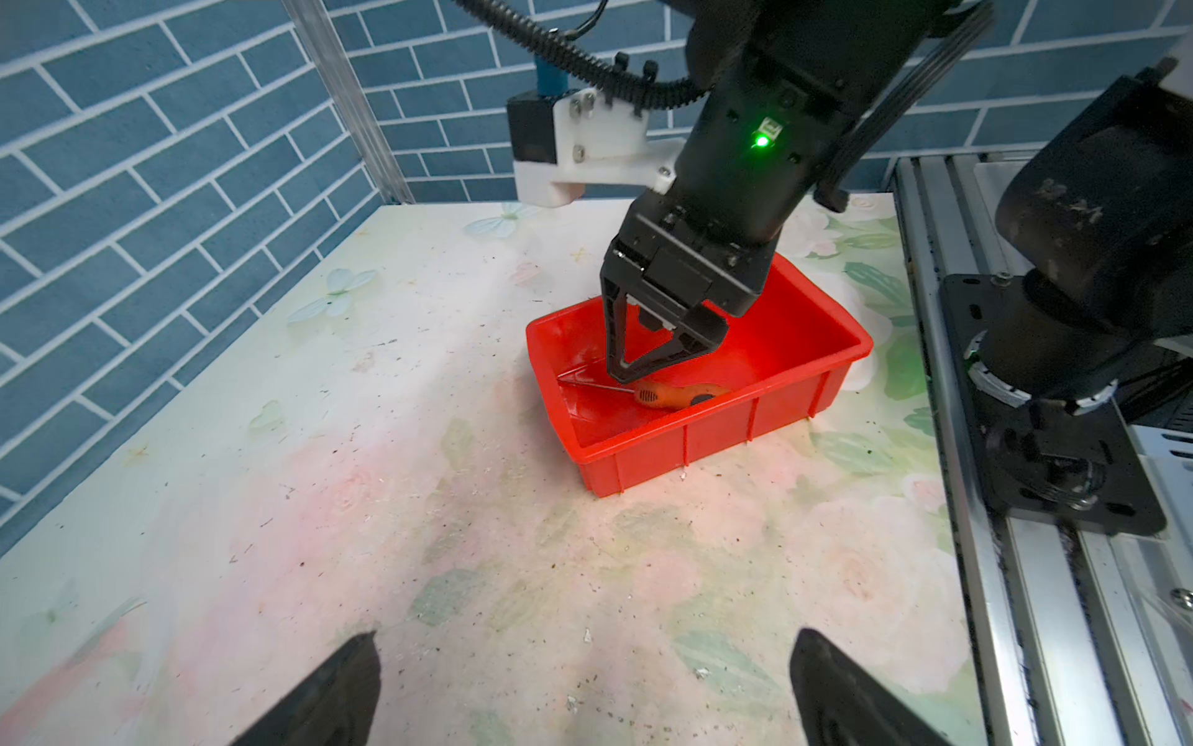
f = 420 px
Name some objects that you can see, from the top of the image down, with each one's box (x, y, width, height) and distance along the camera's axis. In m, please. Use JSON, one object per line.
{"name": "red plastic bin", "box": [526, 255, 347, 242], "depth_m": 0.293}
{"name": "orange screwdriver", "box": [558, 376, 173, 34], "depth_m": 0.316}

